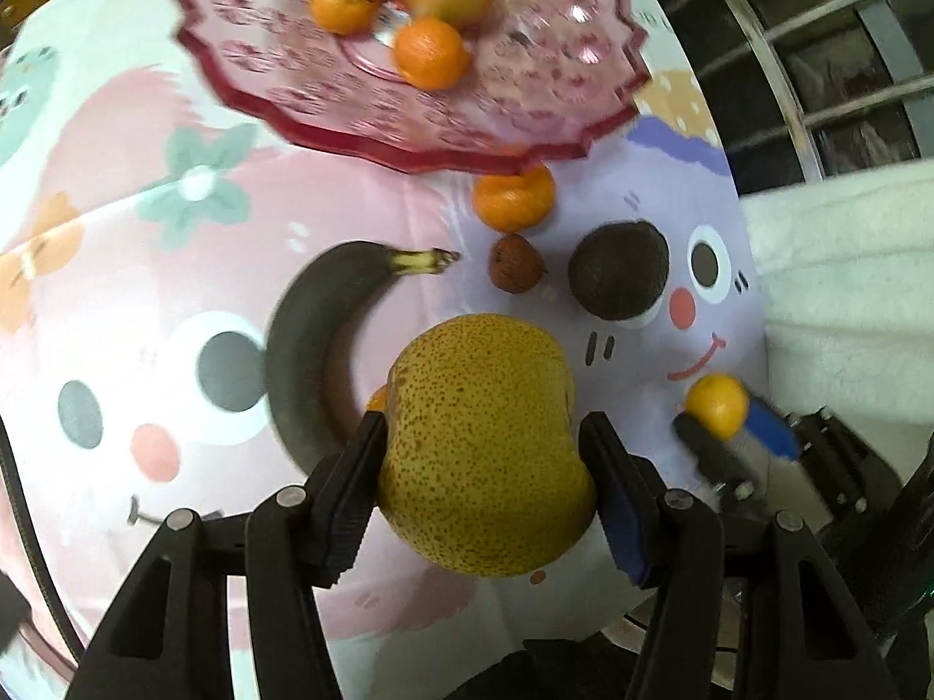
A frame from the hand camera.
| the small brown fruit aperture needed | 0.031 m |
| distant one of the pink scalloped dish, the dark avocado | the dark avocado |
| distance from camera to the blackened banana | 0.166 m |
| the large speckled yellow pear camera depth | 0.080 m |
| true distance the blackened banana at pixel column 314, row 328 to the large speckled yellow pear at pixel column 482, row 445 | 0.115 m |
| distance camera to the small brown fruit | 0.204 m |
